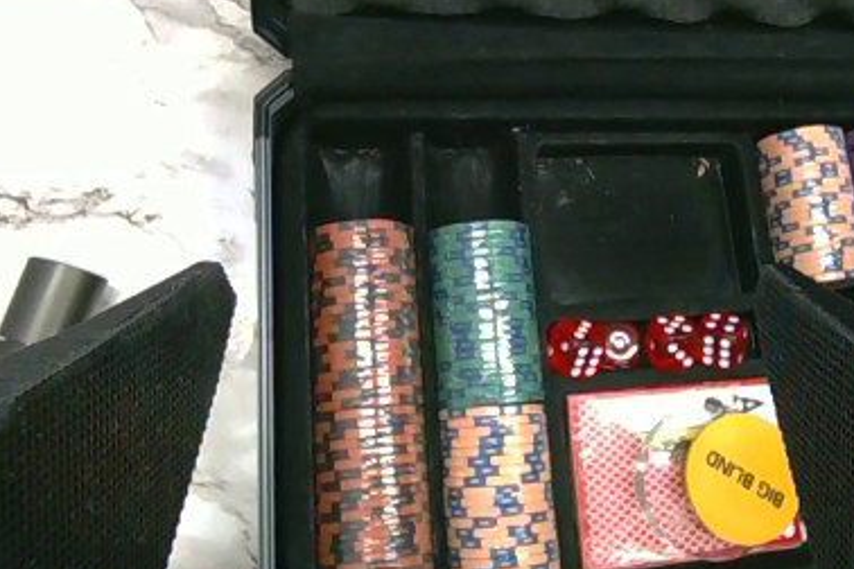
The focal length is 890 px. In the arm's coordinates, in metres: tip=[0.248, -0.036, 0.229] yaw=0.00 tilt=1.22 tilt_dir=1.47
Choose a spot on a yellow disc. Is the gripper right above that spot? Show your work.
Yellow disc: at (737, 466)
Where the gripper would land: (388, 383)
Offset right in the image ≈ 0.133 m
Offset up in the image ≈ -0.028 m
Image right, in the arm's axes = (cos(yaw), sin(yaw)) = (cos(0.00), sin(0.00)) = (1.000, 0.000)
Image up, in the arm's axes = (-sin(yaw), cos(yaw)) = (0.000, 1.000)
Move = offset right · image right + offset up · image up = 0.133 · (1.000, 0.000) + (-0.028) · (0.000, 1.000) = (0.133, -0.028) m
New position = tip + move = (0.248, -0.036) + (0.133, -0.028) = (0.381, -0.064) m
Distance to move = √(0.133² + (-0.028)²) = 0.136 m
Lined up (within 0.02 m)? 0.136 ≥ 0.02, so no
